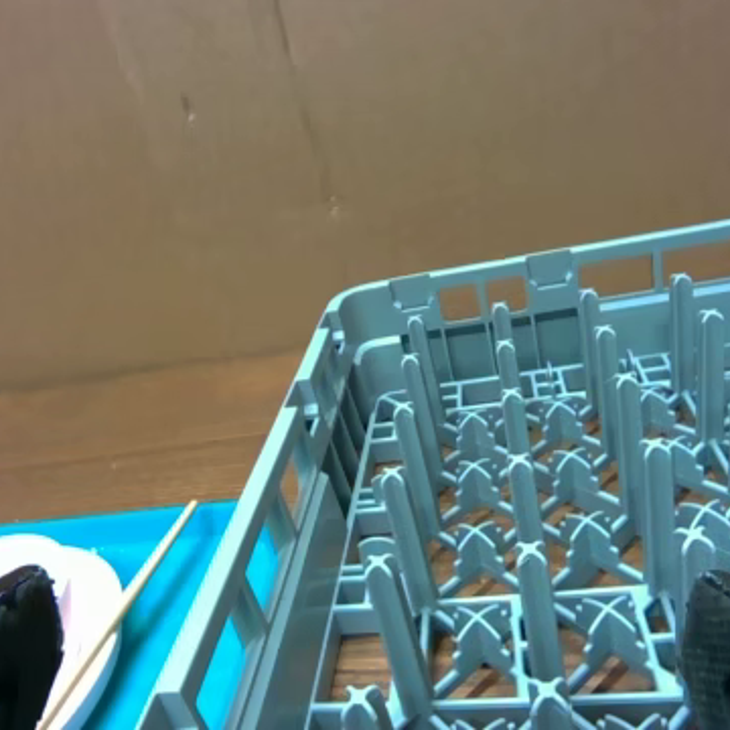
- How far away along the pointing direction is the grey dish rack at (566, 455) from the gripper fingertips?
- around 23.4 cm
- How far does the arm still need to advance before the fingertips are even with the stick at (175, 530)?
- around 24.2 cm
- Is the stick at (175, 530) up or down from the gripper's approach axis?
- down
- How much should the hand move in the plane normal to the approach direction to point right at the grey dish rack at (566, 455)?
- right by 10.6 cm / down by 12.3 cm
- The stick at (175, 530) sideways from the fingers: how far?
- left by 11.7 cm
